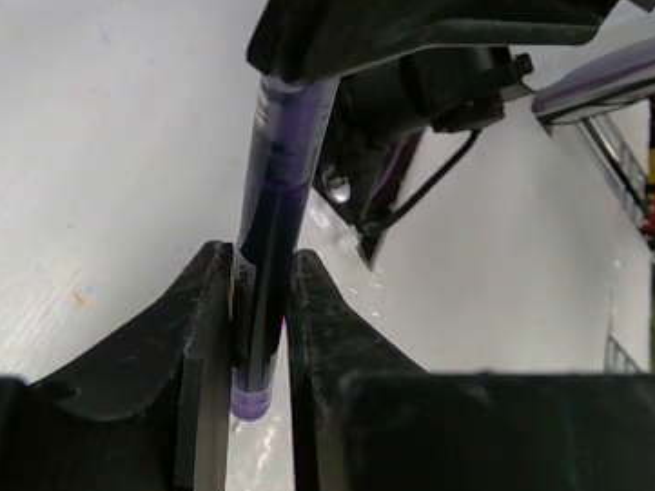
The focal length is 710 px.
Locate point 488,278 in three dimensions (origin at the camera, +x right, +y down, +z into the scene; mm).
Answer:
(150, 29, 679)

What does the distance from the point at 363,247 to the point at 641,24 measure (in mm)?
241

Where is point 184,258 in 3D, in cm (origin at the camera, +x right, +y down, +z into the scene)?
(-8.3, 0.7, 41.1)

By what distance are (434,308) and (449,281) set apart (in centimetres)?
3.8

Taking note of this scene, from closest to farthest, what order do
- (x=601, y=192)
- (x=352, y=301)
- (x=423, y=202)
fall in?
1. (x=352, y=301)
2. (x=423, y=202)
3. (x=601, y=192)

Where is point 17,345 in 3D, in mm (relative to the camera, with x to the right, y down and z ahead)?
(-145, 47, 329)

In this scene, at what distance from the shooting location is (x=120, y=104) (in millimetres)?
398

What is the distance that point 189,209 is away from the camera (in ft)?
1.383

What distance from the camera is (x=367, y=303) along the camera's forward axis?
53.4 centimetres

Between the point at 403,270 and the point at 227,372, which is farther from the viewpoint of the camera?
the point at 403,270

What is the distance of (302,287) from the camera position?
0.376 ft

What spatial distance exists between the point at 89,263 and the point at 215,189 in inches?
4.00

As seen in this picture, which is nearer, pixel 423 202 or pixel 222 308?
pixel 222 308

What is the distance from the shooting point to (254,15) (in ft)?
1.644

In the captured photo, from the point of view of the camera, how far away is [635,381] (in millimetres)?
36

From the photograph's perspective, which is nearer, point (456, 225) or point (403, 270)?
point (403, 270)

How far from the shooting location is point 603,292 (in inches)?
34.55

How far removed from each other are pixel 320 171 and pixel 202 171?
0.371 ft

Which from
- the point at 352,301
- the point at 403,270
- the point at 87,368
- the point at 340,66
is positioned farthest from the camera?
the point at 403,270

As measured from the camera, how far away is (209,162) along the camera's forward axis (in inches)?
17.33

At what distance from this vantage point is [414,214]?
0.604 meters

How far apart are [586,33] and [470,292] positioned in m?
0.546
